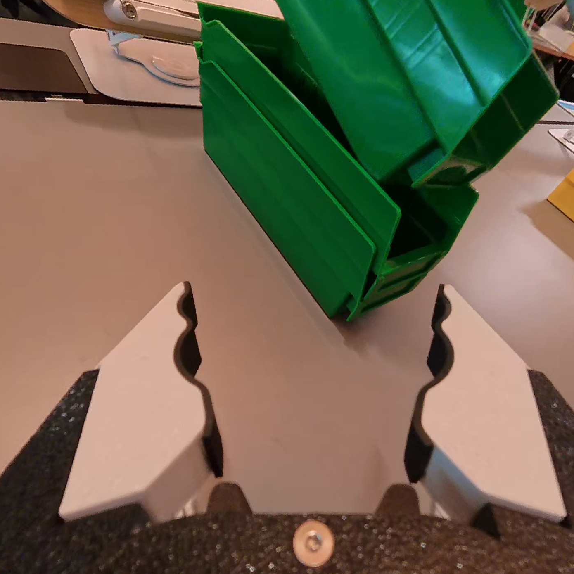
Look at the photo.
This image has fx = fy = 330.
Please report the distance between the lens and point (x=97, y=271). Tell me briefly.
About 28.0cm.
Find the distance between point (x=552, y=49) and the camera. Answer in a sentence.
It's roughly 288.5cm from the lens.
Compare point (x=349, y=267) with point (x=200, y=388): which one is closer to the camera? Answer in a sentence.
The nearer one is point (x=200, y=388).
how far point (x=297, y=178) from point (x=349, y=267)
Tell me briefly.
Close to 8.5cm.
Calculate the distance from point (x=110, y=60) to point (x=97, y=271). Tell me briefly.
approx 34.9cm
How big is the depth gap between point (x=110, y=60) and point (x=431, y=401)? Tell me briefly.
Roughly 40.6cm.
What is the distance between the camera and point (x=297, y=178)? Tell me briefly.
28.0cm from the camera.
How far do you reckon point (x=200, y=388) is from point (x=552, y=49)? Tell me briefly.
About 419.2cm apart.
